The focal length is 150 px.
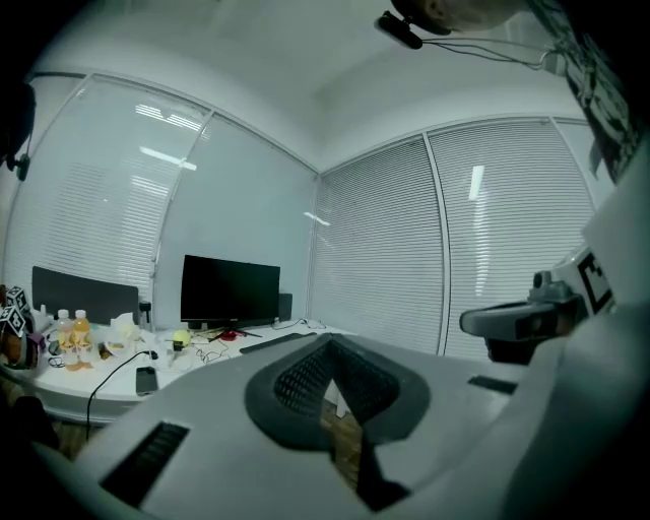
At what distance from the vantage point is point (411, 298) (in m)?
0.941

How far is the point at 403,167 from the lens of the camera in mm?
1082

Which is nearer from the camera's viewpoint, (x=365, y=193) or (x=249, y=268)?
(x=249, y=268)

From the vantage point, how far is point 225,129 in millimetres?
918

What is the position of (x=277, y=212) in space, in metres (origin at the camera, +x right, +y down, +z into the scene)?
(-0.450, -0.419, 1.328)

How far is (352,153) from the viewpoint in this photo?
1.444m

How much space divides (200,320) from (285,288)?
0.753 metres

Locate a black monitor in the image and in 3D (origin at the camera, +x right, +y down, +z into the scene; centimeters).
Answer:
(230, 294), at (-59.8, 21.9, 83.9)

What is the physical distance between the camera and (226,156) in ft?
3.152

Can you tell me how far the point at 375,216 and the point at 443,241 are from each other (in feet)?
1.827

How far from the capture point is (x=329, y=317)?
1362 mm

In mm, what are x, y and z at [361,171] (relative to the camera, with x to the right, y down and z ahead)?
(332, -858, 1359)

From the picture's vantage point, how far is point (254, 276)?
0.965m

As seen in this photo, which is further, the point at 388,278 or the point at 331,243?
the point at 331,243

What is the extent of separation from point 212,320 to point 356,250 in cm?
116.1

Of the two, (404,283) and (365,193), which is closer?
(404,283)

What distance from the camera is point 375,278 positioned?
1138 mm

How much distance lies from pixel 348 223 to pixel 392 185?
1.656ft

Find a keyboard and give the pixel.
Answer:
(273,341)
